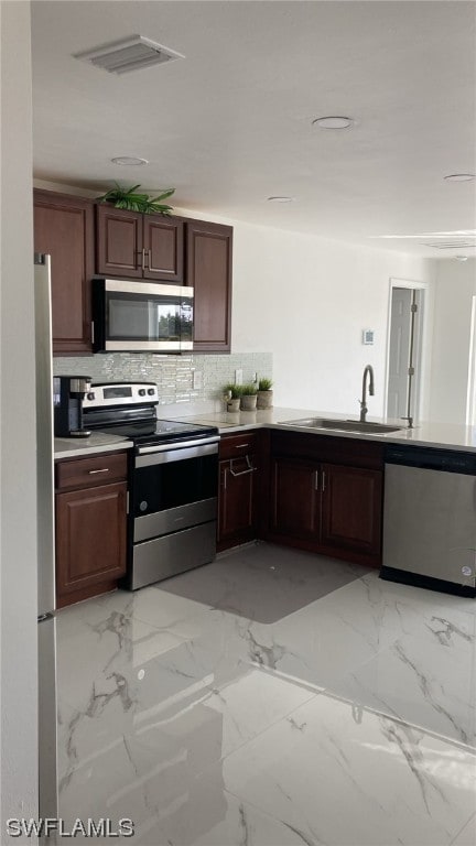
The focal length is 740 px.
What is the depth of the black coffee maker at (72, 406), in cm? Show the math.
Endpoints: (71, 375), (71, 437)
Physical size ≈ 33.0 cm
Size in pixels = 437 - 375 = 62 px
Distance = focal length · physical size / size in pixels = 740 · 33.0 / 62 = 393.9 cm
